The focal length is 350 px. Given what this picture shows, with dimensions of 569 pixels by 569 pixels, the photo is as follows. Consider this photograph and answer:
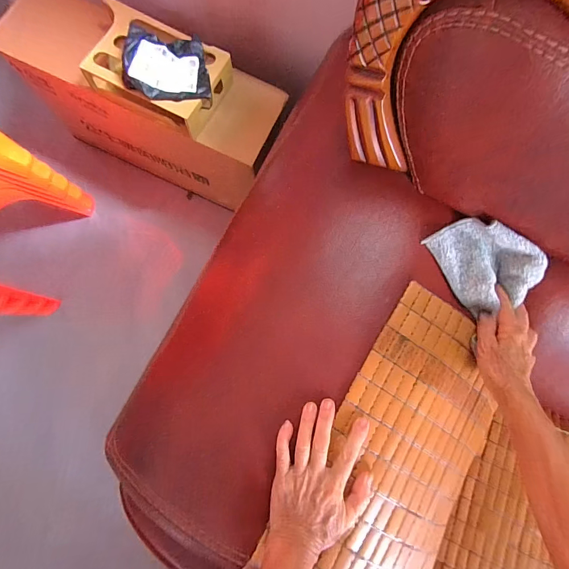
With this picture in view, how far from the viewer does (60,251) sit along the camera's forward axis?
1047 mm

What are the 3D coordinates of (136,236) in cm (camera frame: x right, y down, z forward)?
(-48.5, -15.8, 113.5)

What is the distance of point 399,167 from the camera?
45.2cm

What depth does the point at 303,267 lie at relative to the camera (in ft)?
1.497

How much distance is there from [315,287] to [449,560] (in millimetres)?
486

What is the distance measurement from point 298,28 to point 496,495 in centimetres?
97.1

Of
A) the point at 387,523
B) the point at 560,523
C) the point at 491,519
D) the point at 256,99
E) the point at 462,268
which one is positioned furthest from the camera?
the point at 256,99

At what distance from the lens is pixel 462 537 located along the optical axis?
0.550 metres

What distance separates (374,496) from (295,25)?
878 mm

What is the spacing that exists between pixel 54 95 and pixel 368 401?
98.3cm

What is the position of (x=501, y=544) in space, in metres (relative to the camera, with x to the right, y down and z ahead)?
(0.343, 0.411, 0.547)

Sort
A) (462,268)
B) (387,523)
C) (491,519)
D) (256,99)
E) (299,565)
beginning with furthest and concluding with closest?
(256,99) → (491,519) → (462,268) → (387,523) → (299,565)

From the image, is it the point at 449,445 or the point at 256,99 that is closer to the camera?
the point at 449,445

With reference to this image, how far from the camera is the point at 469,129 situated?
1.195 feet

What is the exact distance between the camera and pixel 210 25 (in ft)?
2.654

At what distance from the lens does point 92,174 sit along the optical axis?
1.021 m

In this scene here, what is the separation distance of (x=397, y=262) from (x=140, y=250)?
3.103 feet

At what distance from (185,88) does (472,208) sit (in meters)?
0.553

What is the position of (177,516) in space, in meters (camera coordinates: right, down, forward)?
(-0.124, 0.269, 0.400)

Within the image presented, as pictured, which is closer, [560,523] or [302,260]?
[560,523]

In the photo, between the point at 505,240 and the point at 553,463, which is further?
the point at 505,240

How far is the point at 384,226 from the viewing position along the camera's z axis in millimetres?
456

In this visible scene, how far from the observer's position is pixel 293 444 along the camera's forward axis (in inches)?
15.30
